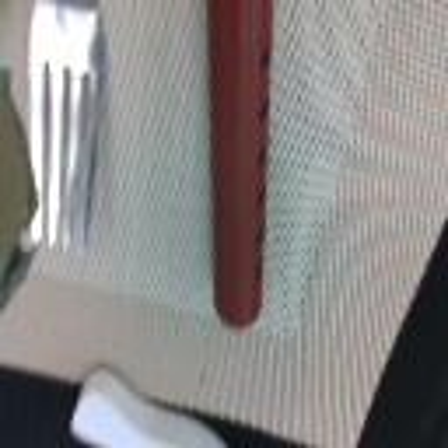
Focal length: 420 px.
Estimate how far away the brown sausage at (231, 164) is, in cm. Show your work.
Real size ≈ 1.9 cm
Endpoints: (211, 164), (264, 164)
Size in the image = 264 − 211 = 53 px
Distance from the camera = focal length × real size / size in the image = 420 × 1.9 / 53 = 15.1 cm
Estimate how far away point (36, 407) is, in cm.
20.0
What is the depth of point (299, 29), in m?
0.145
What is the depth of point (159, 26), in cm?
14.2
